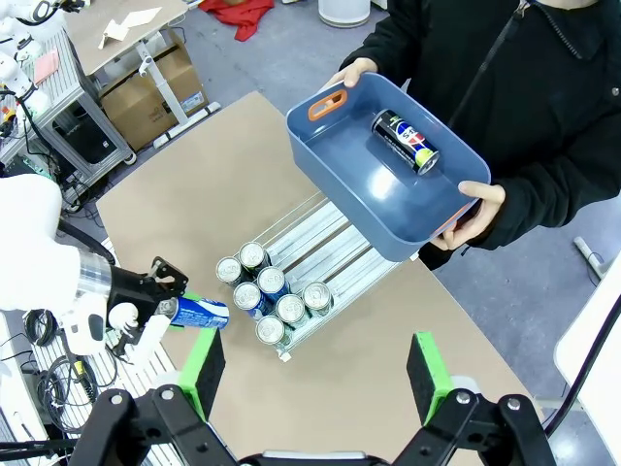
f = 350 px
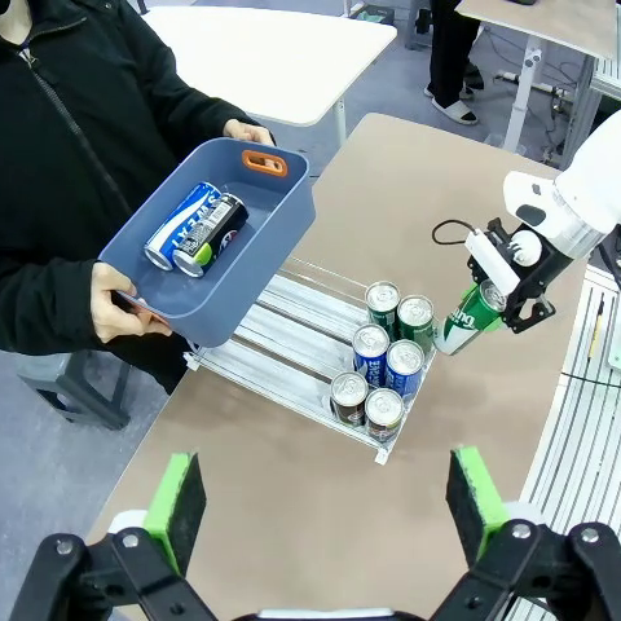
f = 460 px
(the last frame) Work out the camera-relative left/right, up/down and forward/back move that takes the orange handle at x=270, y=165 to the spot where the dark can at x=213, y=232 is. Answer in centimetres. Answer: 6.8 cm to the left / 10.5 cm down / 4.5 cm back
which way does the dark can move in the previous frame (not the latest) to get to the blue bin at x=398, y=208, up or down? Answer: down
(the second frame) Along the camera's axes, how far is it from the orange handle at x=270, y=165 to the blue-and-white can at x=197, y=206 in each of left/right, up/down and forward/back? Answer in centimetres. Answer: 9.8 cm to the left / 6.5 cm down / 2.8 cm back
